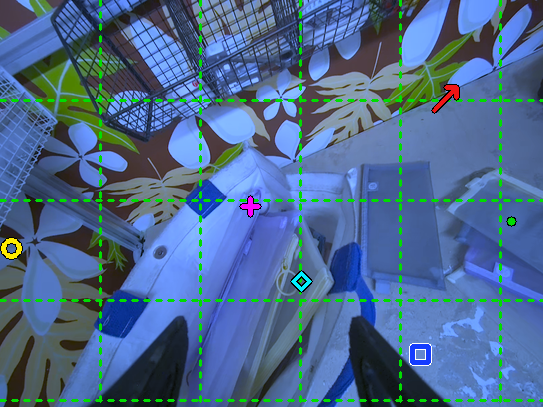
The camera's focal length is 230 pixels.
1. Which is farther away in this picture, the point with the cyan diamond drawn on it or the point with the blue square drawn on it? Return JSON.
{"estimate": "point with the blue square drawn on it"}
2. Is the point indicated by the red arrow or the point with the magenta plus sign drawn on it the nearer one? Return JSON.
{"estimate": "point with the magenta plus sign drawn on it"}
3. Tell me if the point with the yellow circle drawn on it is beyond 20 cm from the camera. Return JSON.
{"estimate": true}
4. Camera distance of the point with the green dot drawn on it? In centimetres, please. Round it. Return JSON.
{"estimate_cm": 33}
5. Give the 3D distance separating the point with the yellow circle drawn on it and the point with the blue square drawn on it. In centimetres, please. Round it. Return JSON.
{"estimate_cm": 64}
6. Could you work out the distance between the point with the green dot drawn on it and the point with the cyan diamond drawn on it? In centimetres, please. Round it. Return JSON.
{"estimate_cm": 34}
